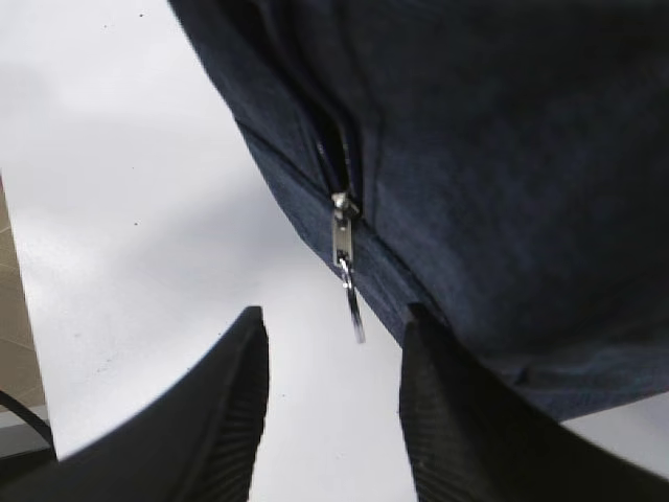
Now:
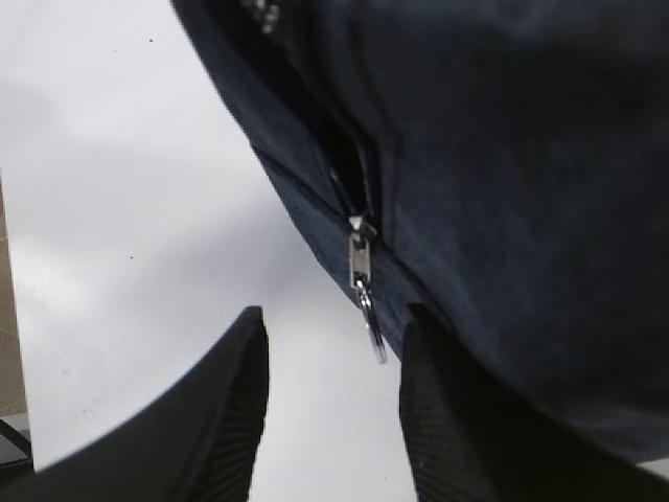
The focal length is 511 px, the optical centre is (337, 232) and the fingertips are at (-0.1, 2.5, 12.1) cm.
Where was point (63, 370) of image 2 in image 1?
[74, 334]
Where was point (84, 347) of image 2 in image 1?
[93, 311]
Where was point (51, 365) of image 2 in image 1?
[62, 329]
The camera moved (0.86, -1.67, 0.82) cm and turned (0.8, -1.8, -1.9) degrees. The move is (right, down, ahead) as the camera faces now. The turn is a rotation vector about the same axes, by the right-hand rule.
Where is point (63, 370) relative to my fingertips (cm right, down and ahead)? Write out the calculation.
Match in image 1: (74, 334)
Lens distortion: small
Corrected for the turn = (74, 334) rotated by (-0.8, 1.8, 1.9) degrees = (90, 331)
Shift in y = 331 - 370 = -39 px
Pixels from centre = 331 - 232 = 99 px
Depth = (focal length × move down - pixels from centre × move ahead) / shift = (511 × (-1.67) - 99 × 0.82) / (-39) = (-853.37 - 81.18) / (-39) = -934.55 / (-39) = 24.0 cm
Right of the camera ≈ -12.7 cm
Down from the camera ≈ 6.4 cm
From the fingertips = (right, down, depth) - fingertips = (-12.7, 6.4, 24.0) - (-0.1, 2.5, 12.1) = (-12.6, 3.9, 11.9) cm
Between the fingers? no
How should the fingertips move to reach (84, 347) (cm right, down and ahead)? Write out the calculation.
Match in image 1: (93, 311)
Lens distortion: small
Corrected for the turn = (93, 311) rotated by (-0.8, 1.8, 1.9) degrees = (109, 309)
Shift in y = 309 - 347 = -38 px
Pixels from centre = 309 - 232 = 77 px
Depth = (focal length × move down - pixels from centre × move ahead) / shift = (511 × (-1.67) - 77 × 0.82) / (-38) = (-853.37 - 63.14) / (-38) = -916.51 / (-38) = 24.1 cm
Right of the camera = (x - centre x) × depth / focal length = (84 - 337) × 24.1 / 511 = -11.9 cm
Down from the camera = (y - centre y) × depth / focal length = (347 - 232) × 24.1 / 511 = 5.4 cm
From the fingertips = (right, down, depth) - fingertips = (-11.9, 5.4, 24.1) - (-0.1, 2.5, 12.1) = (-11.8, 2.9, 12.0) cm
Between the fingers? no
